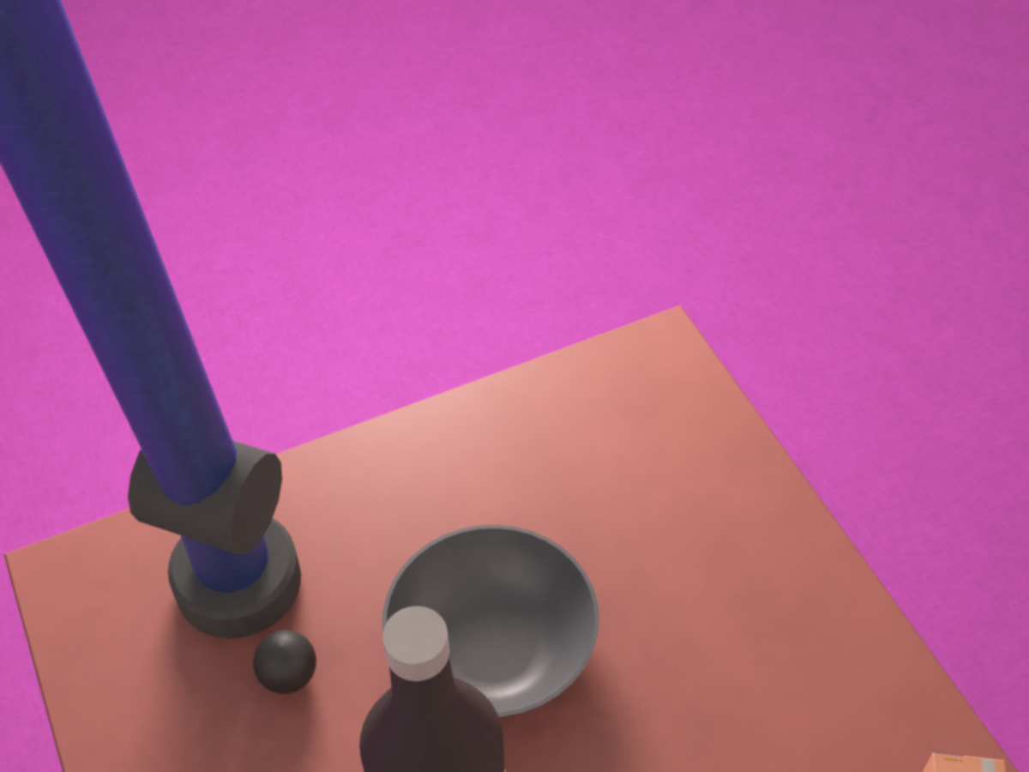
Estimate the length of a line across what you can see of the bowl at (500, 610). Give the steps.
Physical size ~ 14.3 cm
Edge pixels: (417, 551), (583, 668)
Size in the image = sqrt((583 - 417)**2 + (668 - 551)**2) = 203 px
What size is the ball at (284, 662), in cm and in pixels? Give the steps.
Physical size ~ 4.2 cm
Edge pixels: (284, 630), (284, 693)
Size in the image = 693 - 630 = 63 px
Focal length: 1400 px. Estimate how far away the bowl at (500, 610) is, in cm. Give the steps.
Distance from the camera = focal length * physical size / size in the image = 1400 * 14.3 / 203 = 98.6 cm
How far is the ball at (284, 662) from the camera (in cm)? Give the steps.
Distance from the camera = focal length * physical size / size in the image = 1400 * 4.2 / 63 = 93.3 cm
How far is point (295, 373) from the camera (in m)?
2.106
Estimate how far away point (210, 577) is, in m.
0.960
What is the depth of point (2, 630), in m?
1.843
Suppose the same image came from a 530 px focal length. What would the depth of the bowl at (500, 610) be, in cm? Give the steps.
Distance from the camera = focal length * physical size / size in the image = 530 * 14.3 / 203 = 37.3 cm
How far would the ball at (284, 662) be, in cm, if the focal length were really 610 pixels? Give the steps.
Distance from the camera = focal length * physical size / size in the image = 610 * 4.2 / 63 = 40.7 cm
